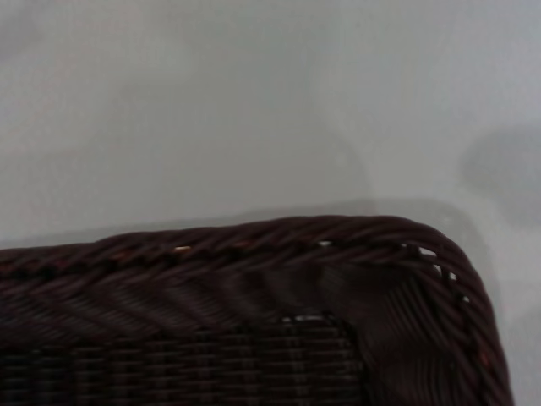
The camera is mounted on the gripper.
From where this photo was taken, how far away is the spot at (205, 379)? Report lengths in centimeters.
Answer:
I'd estimate 26.2 centimeters.
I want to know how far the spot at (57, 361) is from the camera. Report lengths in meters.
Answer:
I'd estimate 0.264 meters.
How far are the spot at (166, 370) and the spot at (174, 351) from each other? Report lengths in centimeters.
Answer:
My estimate is 1.0 centimeters.
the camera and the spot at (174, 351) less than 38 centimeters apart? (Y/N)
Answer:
Y
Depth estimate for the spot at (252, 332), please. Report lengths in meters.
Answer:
Close to 0.267 meters.
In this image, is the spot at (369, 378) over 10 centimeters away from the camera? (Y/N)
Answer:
Y
